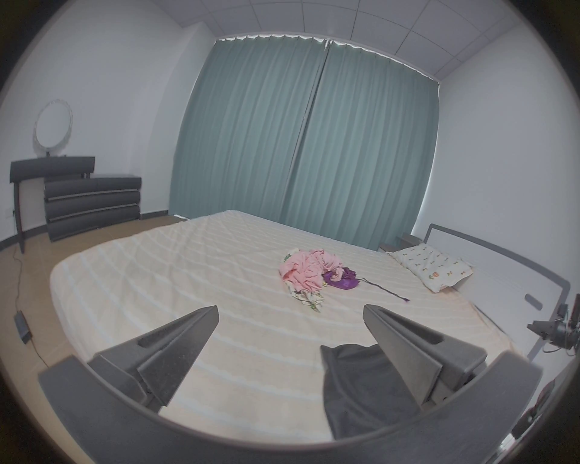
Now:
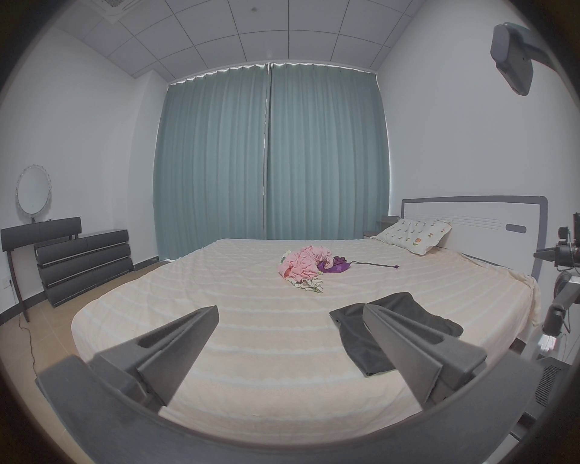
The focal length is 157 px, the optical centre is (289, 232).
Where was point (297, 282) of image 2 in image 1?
[296, 291]
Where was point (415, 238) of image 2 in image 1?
[433, 270]
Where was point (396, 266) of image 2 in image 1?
[406, 300]
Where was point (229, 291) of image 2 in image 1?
[217, 280]
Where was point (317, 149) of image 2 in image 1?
[357, 142]
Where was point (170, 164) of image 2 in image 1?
[199, 120]
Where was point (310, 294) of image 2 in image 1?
[305, 311]
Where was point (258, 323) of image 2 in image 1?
[235, 335]
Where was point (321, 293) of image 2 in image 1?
[319, 313]
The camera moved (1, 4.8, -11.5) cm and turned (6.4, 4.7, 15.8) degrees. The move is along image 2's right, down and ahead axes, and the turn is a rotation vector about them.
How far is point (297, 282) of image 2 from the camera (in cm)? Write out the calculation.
Same point in image 1: (296, 291)
Lens distortion: small
Without the rotation = (296, 291) rotated by (-6.4, -4.7, -15.8) degrees = (302, 309)
Shift in y = 309 − 282 = 27 px
Pixels from centre = 309 − 232 = 77 px
Depth = (focal length × move down − pixels from centre × move ahead) ÷ shift = (157 × 4.8 − 77 × (-11.5)) ÷ 27 = (753.6 − (-885.5)) ÷ 27 = 1639.1 ÷ 27 = 60.7 cm
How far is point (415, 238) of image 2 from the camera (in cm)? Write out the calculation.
Same point in image 1: (433, 270)
Lens distortion: too large to triangulate
Estimated depth ≈ 104.1 cm
